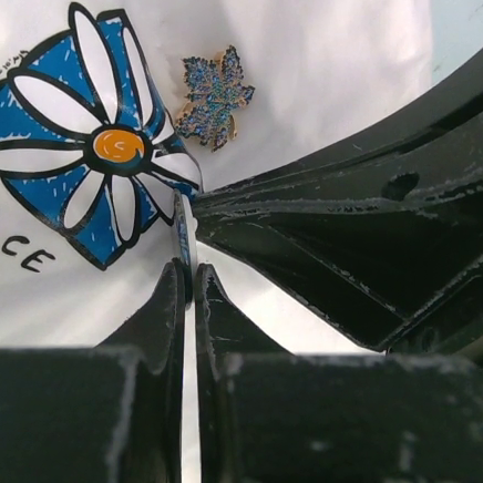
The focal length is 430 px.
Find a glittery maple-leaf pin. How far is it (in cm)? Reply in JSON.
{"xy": [213, 81], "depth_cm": 16.5}
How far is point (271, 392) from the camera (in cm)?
3.3
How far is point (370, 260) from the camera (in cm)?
12.5
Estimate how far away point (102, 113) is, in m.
0.140
